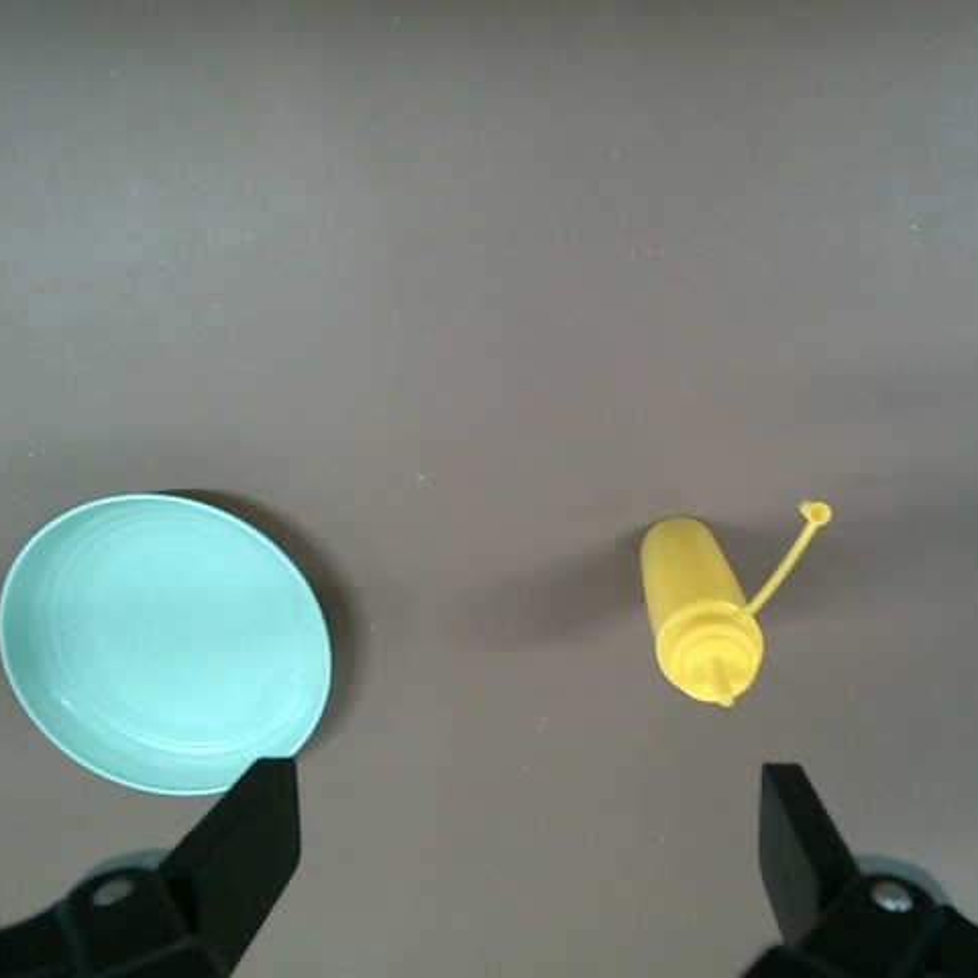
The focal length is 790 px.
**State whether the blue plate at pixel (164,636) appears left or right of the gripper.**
Pretty sure it's left.

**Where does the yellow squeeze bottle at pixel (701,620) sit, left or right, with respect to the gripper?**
From what I can see, right.

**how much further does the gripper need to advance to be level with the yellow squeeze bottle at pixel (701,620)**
17.9 centimetres ahead.

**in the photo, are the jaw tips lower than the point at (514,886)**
No.

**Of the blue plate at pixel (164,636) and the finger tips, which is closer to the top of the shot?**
The blue plate at pixel (164,636) is nearer the top of the shot than the finger tips.

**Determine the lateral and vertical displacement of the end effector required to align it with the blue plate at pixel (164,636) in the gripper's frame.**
The gripper should go 25.1 centimetres left and 6.8 centimetres down.

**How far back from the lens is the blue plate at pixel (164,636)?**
49.0 centimetres from the camera.

